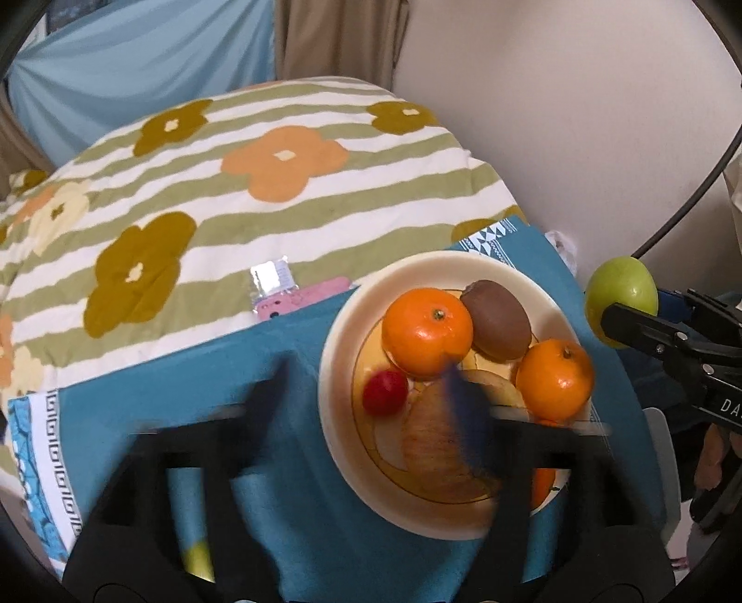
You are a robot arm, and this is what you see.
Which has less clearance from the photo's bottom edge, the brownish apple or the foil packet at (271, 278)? the brownish apple
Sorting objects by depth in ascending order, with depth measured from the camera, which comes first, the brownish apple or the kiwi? the brownish apple
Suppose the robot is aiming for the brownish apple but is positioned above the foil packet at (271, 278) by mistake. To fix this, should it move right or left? right
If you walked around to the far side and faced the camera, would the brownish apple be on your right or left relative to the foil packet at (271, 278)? left
